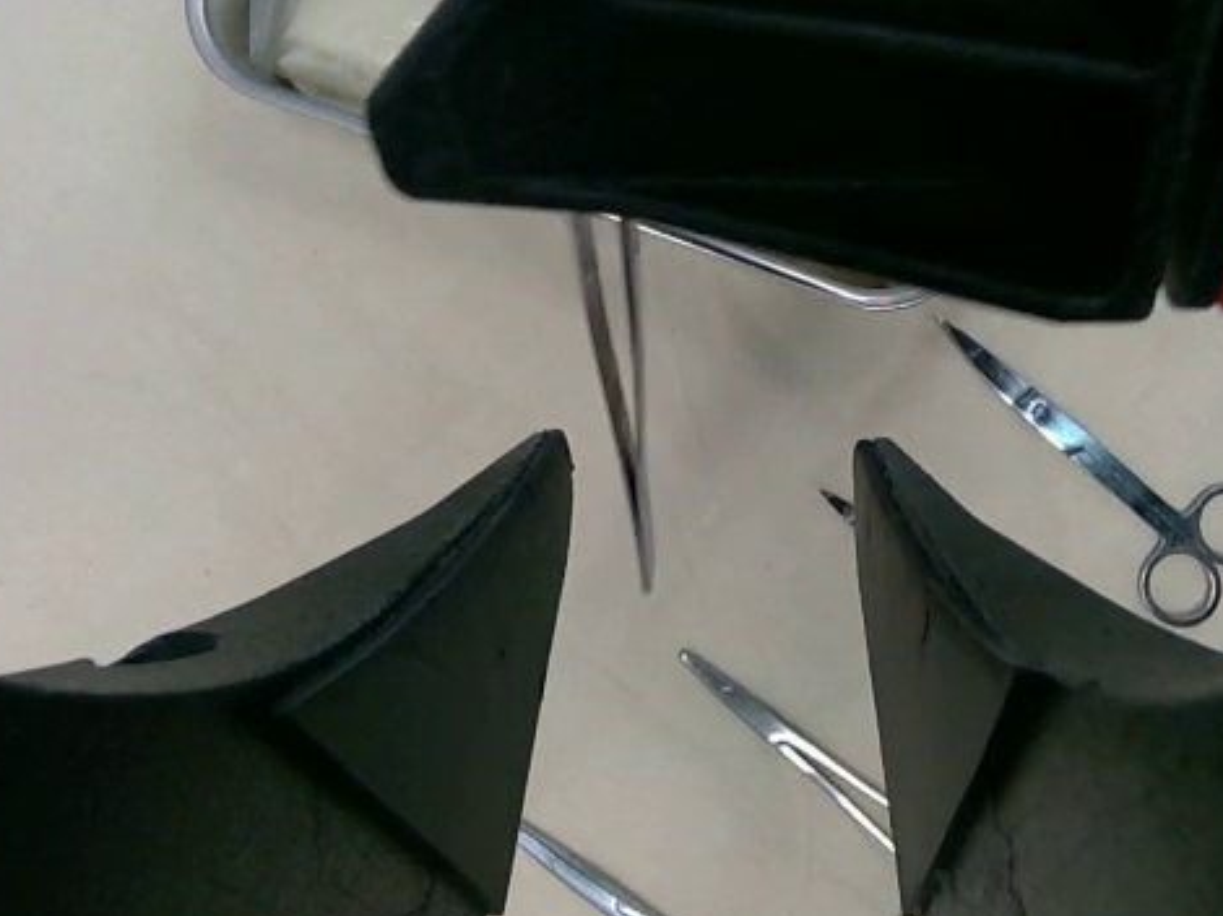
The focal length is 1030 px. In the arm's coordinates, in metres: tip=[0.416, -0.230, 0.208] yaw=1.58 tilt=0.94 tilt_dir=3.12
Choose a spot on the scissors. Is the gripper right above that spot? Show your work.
Scissors: at (1180, 529)
Where the gripper would land: (720, 420)
Offset right in the picture ≈ 0.155 m
Offset up in the picture ≈ -0.035 m
Picture right, in the arm's axes = (cos(yaw), sin(yaw)) = (cos(1.58), sin(1.58)) = (-0.009, 1.000)
Picture up, in the arm's axes = (-sin(yaw), cos(yaw)) = (-1.000, -0.009)
Move = offset right × picture right + offset up × picture up = 0.155 × (-0.009, 1.000) + (-0.035) × (-1.000, -0.009) = (0.034, 0.155) m
Goal = tip + move = (0.416, -0.230) + (0.034, 0.155) = (0.450, -0.075) m
Length of the move = √(0.034² + 0.155²) = 0.159 m
Lined up (within 0.02 m)? 0.159 ≥ 0.02, so no
